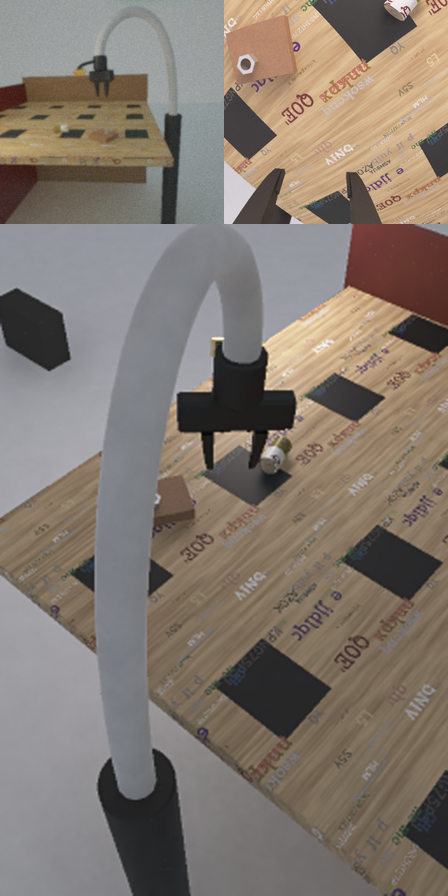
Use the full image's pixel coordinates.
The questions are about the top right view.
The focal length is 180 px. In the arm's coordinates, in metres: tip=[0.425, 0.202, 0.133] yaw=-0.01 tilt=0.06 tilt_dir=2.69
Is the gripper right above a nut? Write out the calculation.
Nut: at (243, 65)
Spot straight below the gripper: (329, 106)
Error right in the image ~ -0.120 m
Error up in the image ~ 0.067 m
Image right, in the arm's axes = (cos(yaw), sin(yaw)) = (cos(-0.01), sin(-0.01)) = (1.000, -0.010)
Image up, in the arm's axes = (-sin(yaw), cos(yaw)) = (0.010, 1.000)
Move = error right * image right + error up * image up = -0.120 * (1.000, -0.010) + 0.067 * (0.010, 1.000) = (-0.119, 0.068) m
New position = tip + move = (0.425, 0.202) + (-0.119, 0.068) = (0.306, 0.270) m
Distance to move = sqrt((-0.119)**2 + 0.068**2) = 0.137 m
Lined up (within 0.02 m)? 0.137 >= 0.02, so no
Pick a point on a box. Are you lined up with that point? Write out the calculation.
Box: at (265, 47)
Spot straight below the gripper: (329, 106)
Error right in the image ~ -0.087 m
Error up in the image ~ 0.089 m
Image right, in the arm's axes = (cos(yaw), sin(yaw)) = (cos(-0.01), sin(-0.01)) = (1.000, -0.010)
Image up, in the arm's axes = (-sin(yaw), cos(yaw)) = (0.010, 1.000)
Move = error right * image right + error up * image up = -0.087 * (1.000, -0.010) + 0.089 * (0.010, 1.000) = (-0.086, 0.090) m
New position = tip + move = (0.425, 0.202) + (-0.086, 0.090) = (0.339, 0.292) m
Distance to move = sqrt((-0.086)**2 + 0.090**2) = 0.124 m
Lined up (within 0.02 m)? 0.124 >= 0.02, so no
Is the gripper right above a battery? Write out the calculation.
Battery: at (403, 3)
Spot straight below the gripper: (329, 106)
Error right in the image ~ 0.087 m
Error up in the image ~ 0.153 m
Image right, in the arm's axes = (cos(yaw), sin(yaw)) = (cos(-0.01), sin(-0.01)) = (1.000, -0.010)
Image up, in the arm's axes = (-sin(yaw), cos(yaw)) = (0.010, 1.000)
Move = error right * image right + error up * image up = 0.087 * (1.000, -0.010) + 0.153 * (0.010, 1.000) = (0.089, 0.152) m
New position = tip + move = (0.425, 0.202) + (0.089, 0.152) = (0.514, 0.354) m
Distance to move = sqrt(0.089**2 + 0.152**2) = 0.176 m
Lined up (within 0.02 m)? 0.176 >= 0.02, so no
